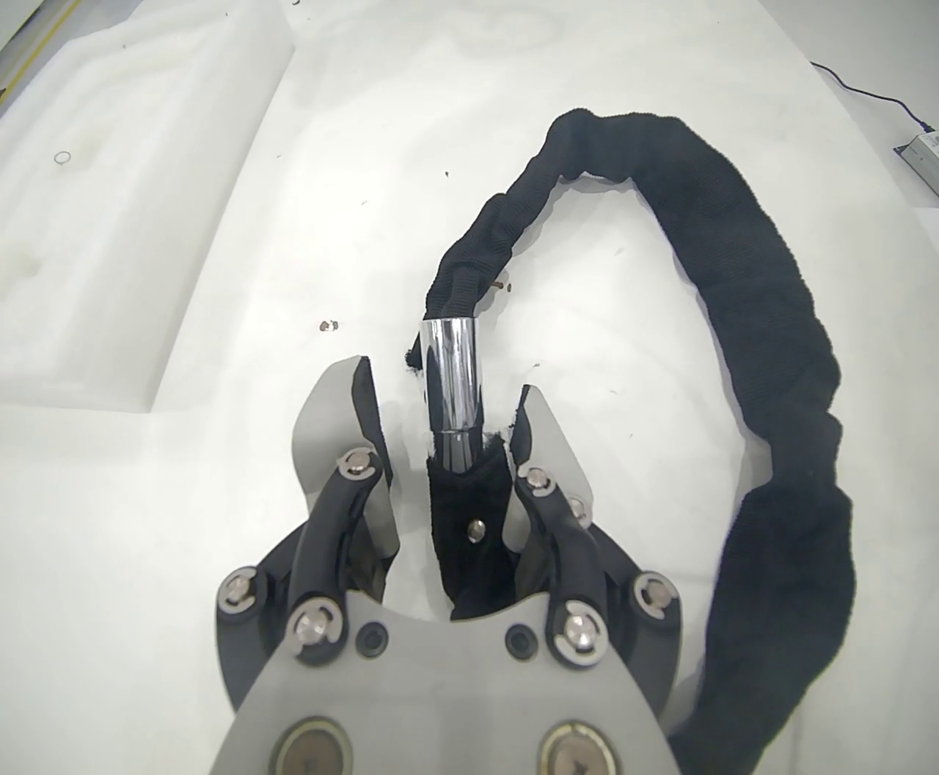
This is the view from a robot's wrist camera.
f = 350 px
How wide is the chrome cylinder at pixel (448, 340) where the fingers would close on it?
1.7 cm
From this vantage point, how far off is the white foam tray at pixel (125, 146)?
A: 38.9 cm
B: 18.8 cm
B
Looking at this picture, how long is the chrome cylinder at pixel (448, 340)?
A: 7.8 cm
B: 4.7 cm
B
